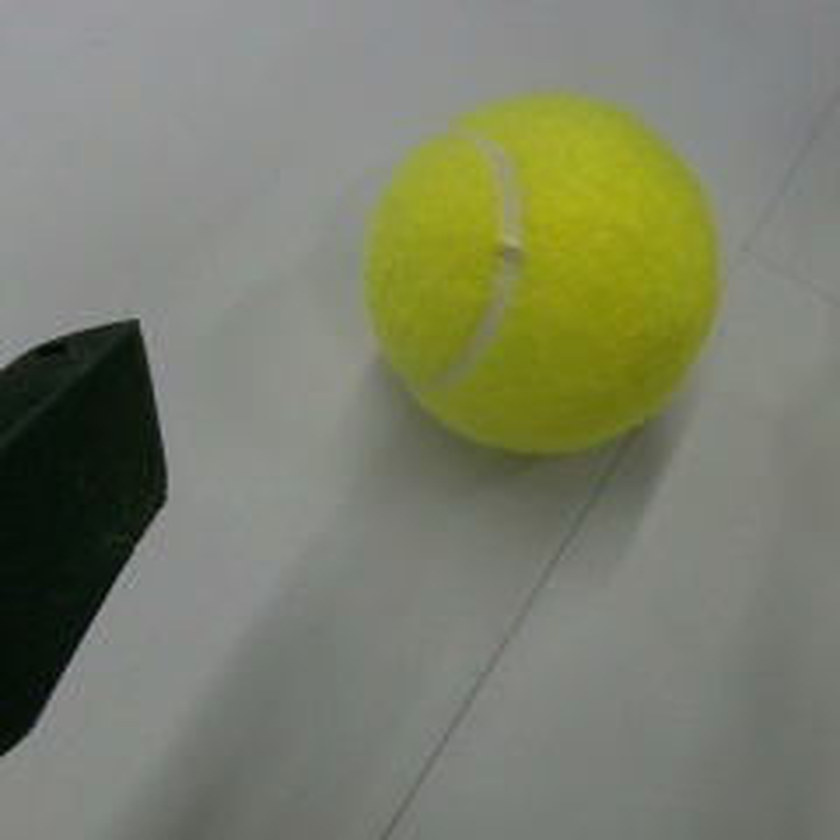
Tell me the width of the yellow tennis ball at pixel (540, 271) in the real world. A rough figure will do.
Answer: about 6 centimeters
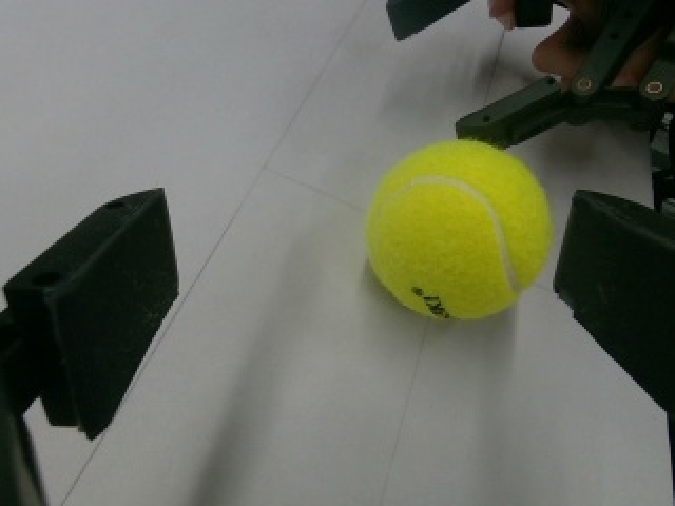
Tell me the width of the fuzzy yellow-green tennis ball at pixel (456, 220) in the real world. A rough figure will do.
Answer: about 6 centimeters
